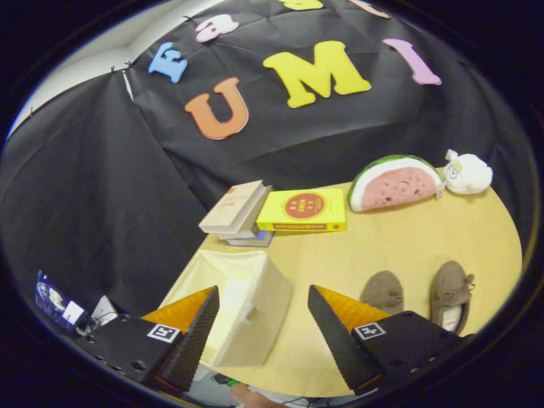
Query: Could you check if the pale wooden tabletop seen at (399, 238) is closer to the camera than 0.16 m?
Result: No.
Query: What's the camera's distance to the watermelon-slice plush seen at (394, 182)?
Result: ~0.423 m.
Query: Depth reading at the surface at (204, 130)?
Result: ~0.861 m.
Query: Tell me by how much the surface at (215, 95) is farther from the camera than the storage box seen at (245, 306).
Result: ~0.500 m.
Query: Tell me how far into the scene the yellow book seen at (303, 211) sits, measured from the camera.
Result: ~0.546 m.
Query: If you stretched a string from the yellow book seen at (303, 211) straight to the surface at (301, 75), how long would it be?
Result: ~0.624 m.
